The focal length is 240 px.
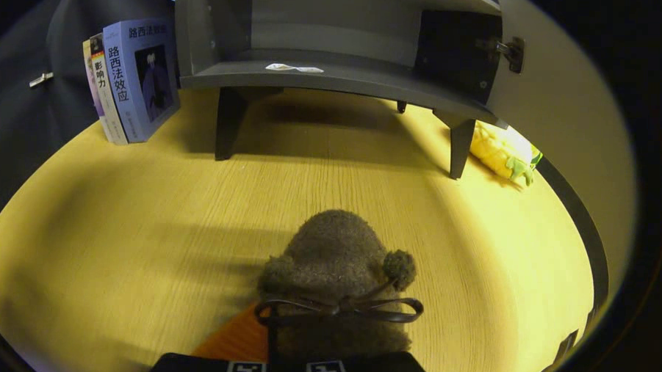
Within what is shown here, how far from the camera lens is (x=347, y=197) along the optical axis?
251mm

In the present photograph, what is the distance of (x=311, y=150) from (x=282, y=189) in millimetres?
96

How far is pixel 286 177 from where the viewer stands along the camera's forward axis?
0.864ft

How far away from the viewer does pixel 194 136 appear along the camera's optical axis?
0.32 metres

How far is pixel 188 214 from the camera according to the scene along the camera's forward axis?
0.20m

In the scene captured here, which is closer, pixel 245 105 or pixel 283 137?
pixel 245 105

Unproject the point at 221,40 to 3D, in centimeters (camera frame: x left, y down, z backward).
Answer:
(12.4, -21.6, -22.7)

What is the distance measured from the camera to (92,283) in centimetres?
11.1

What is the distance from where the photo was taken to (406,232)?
22.4 centimetres

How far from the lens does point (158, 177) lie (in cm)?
23.4

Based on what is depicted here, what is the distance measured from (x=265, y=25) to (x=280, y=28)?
31 mm

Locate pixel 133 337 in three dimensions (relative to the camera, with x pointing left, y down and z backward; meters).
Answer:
(0.136, 0.125, -0.092)

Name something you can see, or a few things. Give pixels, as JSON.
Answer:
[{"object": "fuzzy brown shoe", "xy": [336, 275]}]

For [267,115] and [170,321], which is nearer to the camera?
[170,321]

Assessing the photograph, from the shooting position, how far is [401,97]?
0.22 meters

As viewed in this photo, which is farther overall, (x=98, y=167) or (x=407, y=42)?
(x=407, y=42)

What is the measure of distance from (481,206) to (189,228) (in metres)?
0.34

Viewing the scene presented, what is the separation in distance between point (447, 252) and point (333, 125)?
0.923 ft
